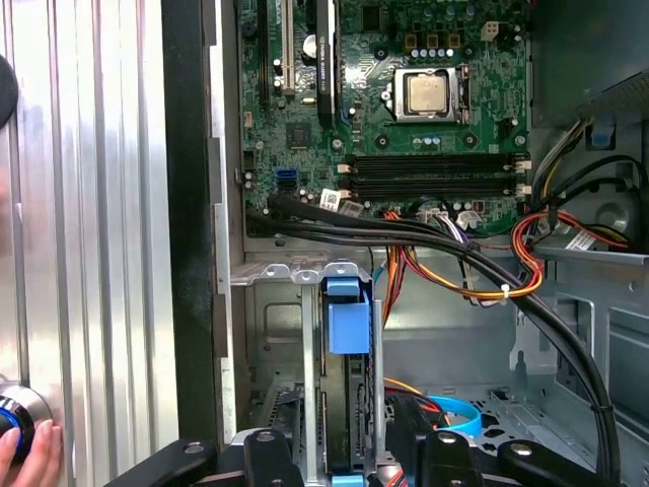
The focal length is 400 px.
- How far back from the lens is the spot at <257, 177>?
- Approx. 34.3 centimeters.
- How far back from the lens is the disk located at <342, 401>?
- Approx. 21.5 centimeters.
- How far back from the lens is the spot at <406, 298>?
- Approx. 36.8 centimeters.
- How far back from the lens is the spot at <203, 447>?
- Approx. 10.1 centimeters.
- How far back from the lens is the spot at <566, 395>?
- Approx. 29.9 centimeters.
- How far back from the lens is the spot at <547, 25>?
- Approx. 32.6 centimeters.
